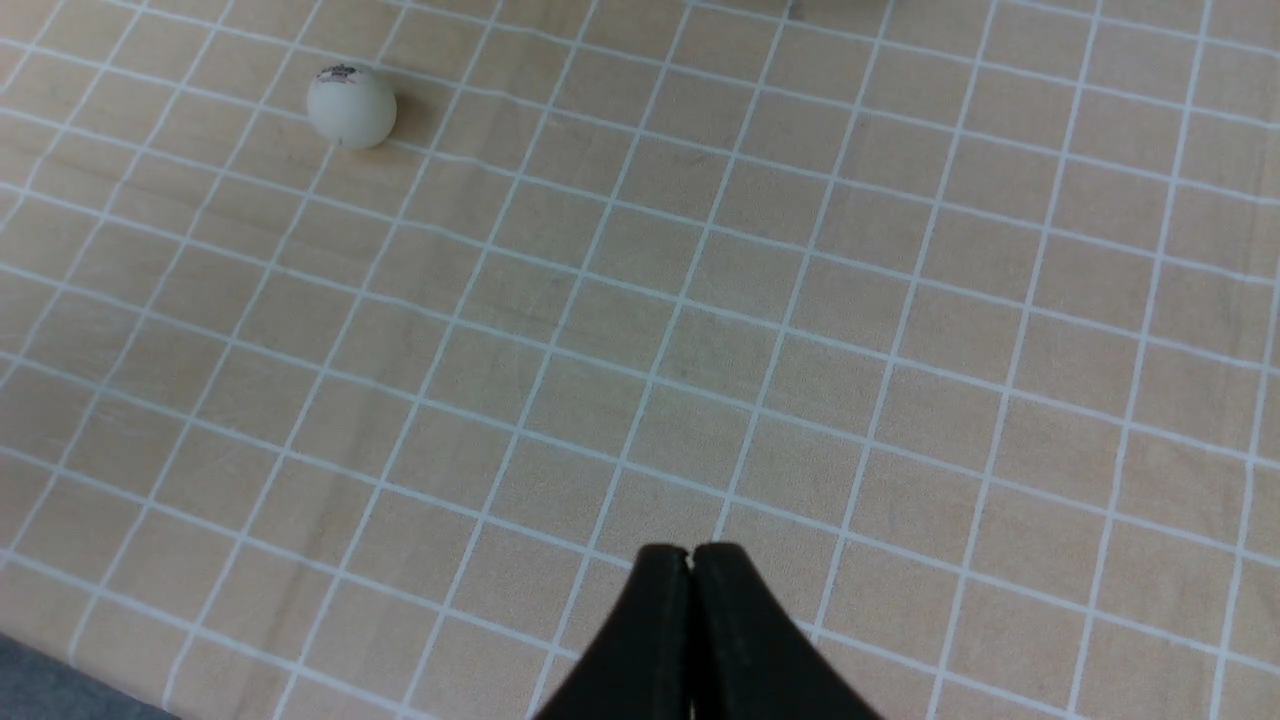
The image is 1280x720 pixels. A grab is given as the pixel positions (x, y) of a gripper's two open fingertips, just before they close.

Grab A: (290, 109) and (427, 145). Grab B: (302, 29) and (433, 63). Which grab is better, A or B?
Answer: A

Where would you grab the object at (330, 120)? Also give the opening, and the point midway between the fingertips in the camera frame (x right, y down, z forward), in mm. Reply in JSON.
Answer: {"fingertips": [[282, 128], [440, 111]], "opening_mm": 79, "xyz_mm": [-145, -125, 443]}

